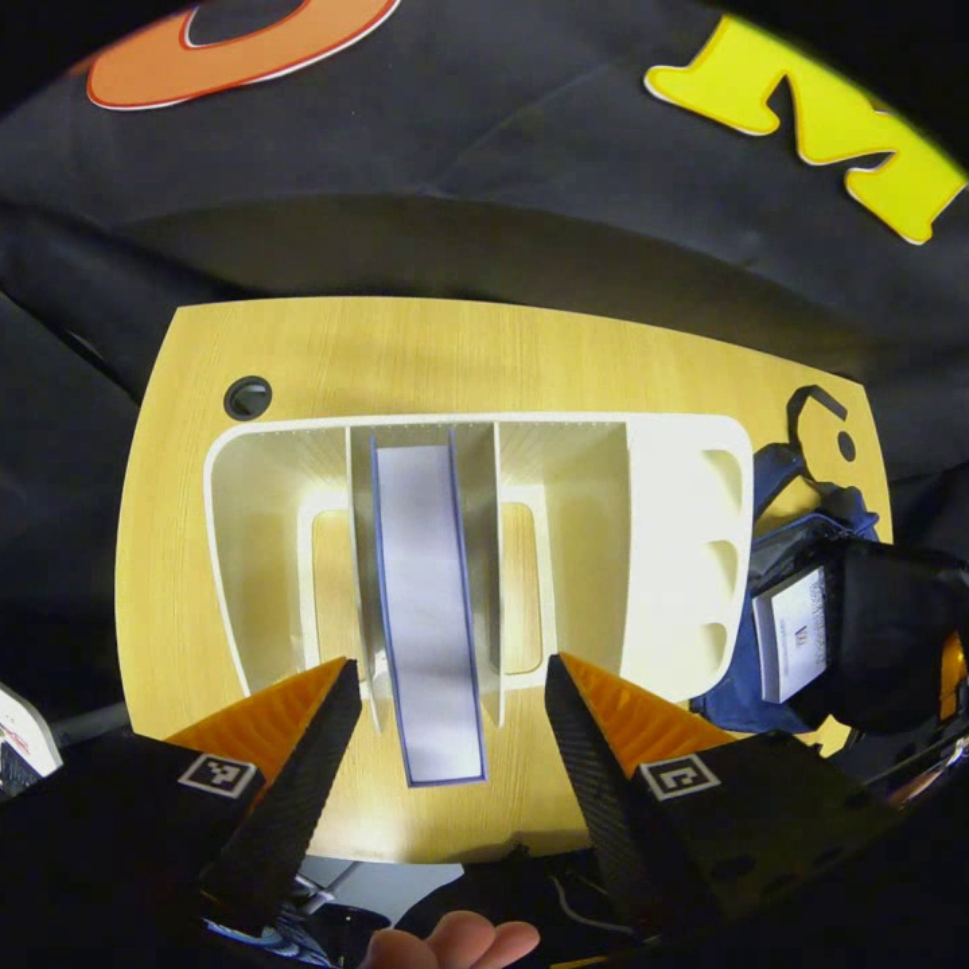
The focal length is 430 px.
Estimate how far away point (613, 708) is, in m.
0.101
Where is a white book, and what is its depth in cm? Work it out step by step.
Pixel: (419, 520)
Opposite edges: (384, 617), (468, 608)
Size in pixels = √((468 − 384)² + (617 − 608)²) = 84 px
Physical size ≈ 3.1 cm
Distance from the camera = focal length × physical size ÷ size in pixels = 430 × 3.1 ÷ 84 = 15.9 cm
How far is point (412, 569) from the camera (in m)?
0.154
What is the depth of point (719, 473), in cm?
24.1
